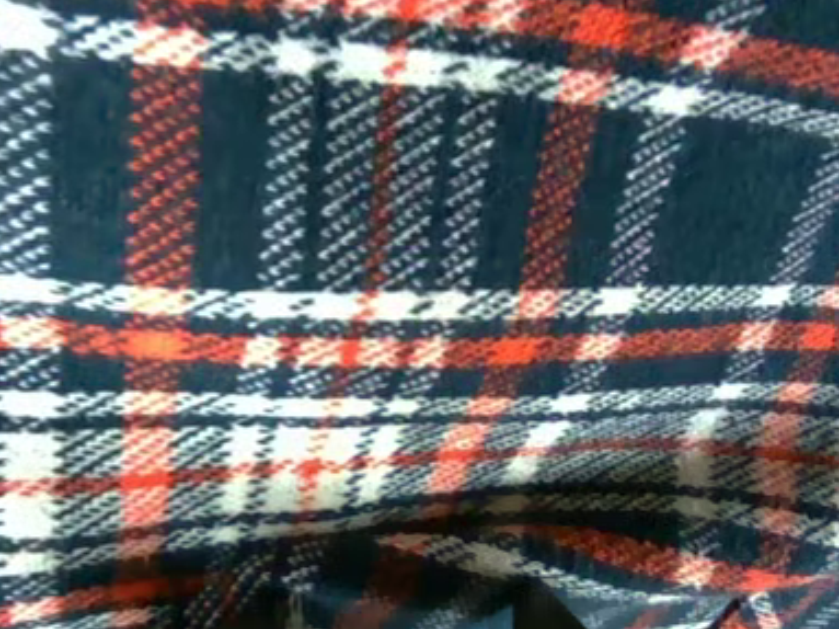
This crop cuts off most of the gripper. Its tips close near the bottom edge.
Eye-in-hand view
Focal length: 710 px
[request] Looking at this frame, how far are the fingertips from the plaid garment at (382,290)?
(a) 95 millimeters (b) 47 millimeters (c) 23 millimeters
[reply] (b)
